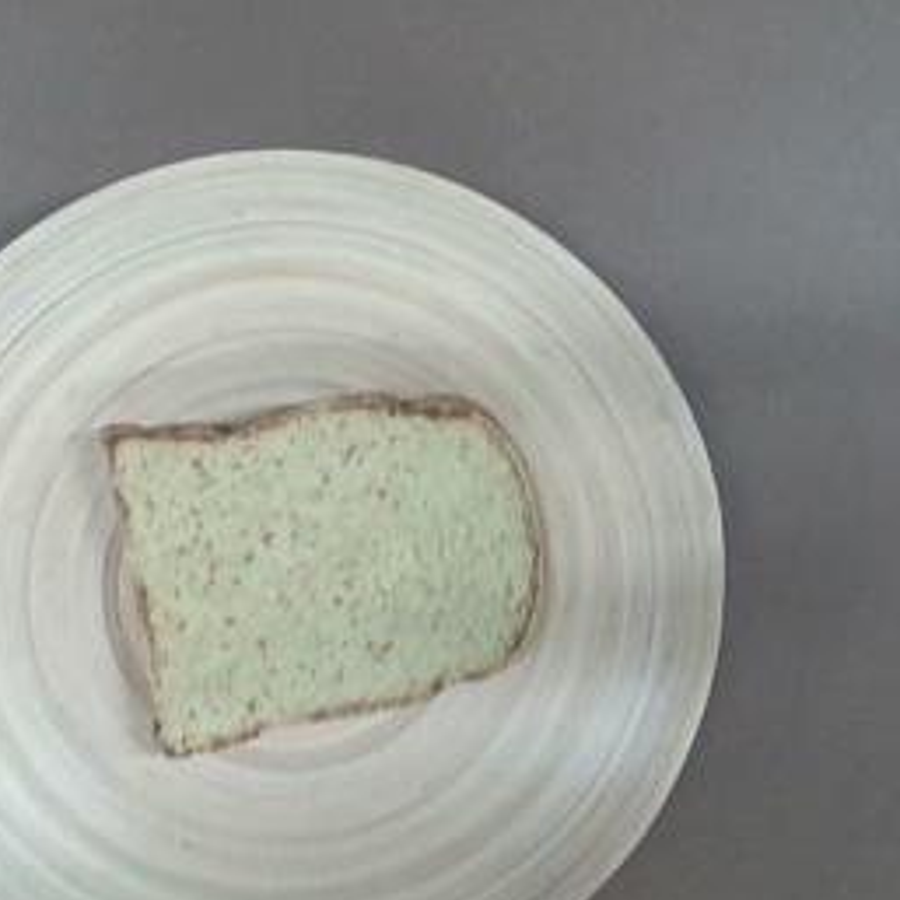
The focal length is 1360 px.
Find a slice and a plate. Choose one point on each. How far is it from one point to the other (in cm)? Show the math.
Slice: pixel (337, 558), depth ≈ 47.1 cm
Plate: pixel (337, 866), depth ≈ 50.2 cm
Offset across the image ≈ 11.3 cm
Depth offset = 50.2 - 47.1 = 3.1 cm
Distance = √(offset across the image² + depth offset²) = √(11.3² + 3.1²) = 11.7 cm
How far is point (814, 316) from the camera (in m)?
0.516
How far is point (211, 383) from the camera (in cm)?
46.8
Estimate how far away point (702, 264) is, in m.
0.506
